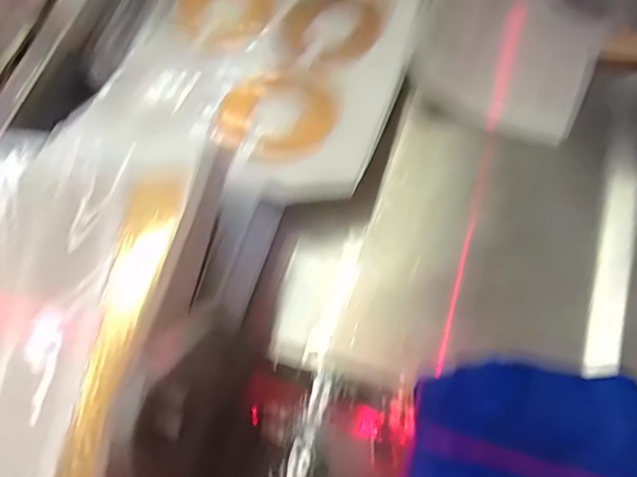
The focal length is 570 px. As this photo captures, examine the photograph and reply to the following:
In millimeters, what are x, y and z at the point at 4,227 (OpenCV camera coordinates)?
(-195, -7, 371)

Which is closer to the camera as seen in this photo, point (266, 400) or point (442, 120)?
point (266, 400)

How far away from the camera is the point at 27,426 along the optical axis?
334 mm

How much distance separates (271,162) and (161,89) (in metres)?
0.129

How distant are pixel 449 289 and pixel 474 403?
88 mm

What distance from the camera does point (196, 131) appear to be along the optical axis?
39.3 centimetres

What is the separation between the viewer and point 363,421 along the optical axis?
0.338 meters

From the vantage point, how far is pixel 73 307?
1.162 ft

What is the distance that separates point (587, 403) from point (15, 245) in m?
0.345

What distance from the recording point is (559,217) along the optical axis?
1.250 ft

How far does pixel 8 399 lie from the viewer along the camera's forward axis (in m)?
0.341

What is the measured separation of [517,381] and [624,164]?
0.179 m

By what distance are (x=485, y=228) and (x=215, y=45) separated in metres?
0.264

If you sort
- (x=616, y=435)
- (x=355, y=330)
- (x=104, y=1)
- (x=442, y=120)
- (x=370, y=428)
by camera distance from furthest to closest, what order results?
1. (x=104, y=1)
2. (x=442, y=120)
3. (x=355, y=330)
4. (x=370, y=428)
5. (x=616, y=435)

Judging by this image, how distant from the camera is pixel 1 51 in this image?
477mm

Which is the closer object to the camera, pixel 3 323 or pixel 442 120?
pixel 3 323

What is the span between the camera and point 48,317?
0.355m

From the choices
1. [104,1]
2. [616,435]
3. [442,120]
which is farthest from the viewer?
[104,1]

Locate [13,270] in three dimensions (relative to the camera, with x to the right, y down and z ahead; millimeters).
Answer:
(-185, 19, 364)

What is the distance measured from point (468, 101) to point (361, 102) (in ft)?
0.263

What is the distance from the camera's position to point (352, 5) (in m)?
0.459

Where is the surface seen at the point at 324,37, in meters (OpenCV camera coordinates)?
(0.005, -0.161, 0.449)

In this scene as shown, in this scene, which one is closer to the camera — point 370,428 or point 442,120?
point 370,428
